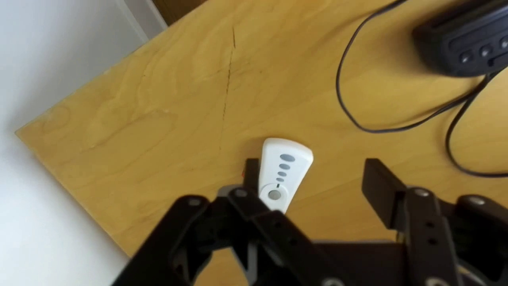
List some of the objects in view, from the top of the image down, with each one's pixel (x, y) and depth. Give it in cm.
1. black electronic device: [470, 38]; 24.8 cm
2. white remote control: [284, 163]; 34.3 cm

